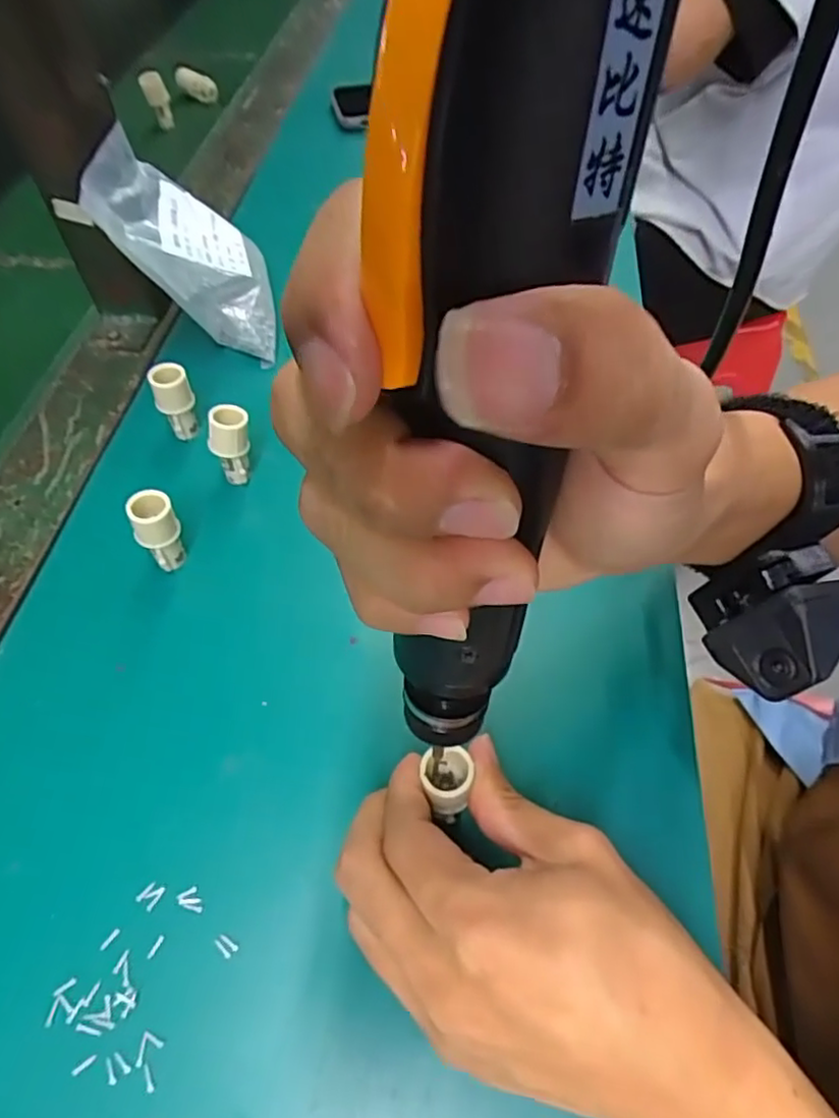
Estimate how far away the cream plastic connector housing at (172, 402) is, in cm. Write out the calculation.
Edge pixels: (161, 362), (187, 440)
True size ≈ 4.5 cm
Size in pixels = √((187 - 161)² + (440 - 362)²) = 82 px
Focal length ≈ 670 px
Distance from the camera = focal length × true size / size in pixels = 670 × 4.5 / 82 = 36.8 cm
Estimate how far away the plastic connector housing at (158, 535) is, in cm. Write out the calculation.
Edge pixels: (143, 490), (170, 572)
True size ≈ 4.0 cm
Size in pixels = √((170 - 143)² + (572 - 490)²) = 86 px
Distance from the camera = focal length × true size / size in pixels = 670 × 4.0 / 86 = 31.2 cm
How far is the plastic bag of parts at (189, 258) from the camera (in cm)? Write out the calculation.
Edge pixels: (85, 167), (277, 347)
True size ≈ 15.7 cm
Size in pixels = √((277 - 85)² + (347 - 167)²) = 263 px
Distance from the camera = focal length × true size / size in pixels = 670 × 15.7 / 263 = 40.0 cm
